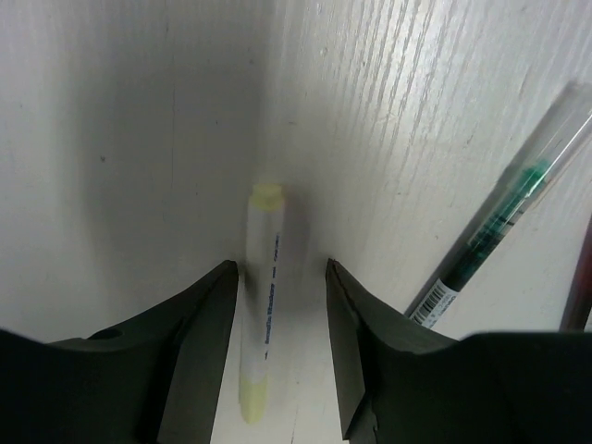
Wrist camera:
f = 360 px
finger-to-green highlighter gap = 11.0 centimeters
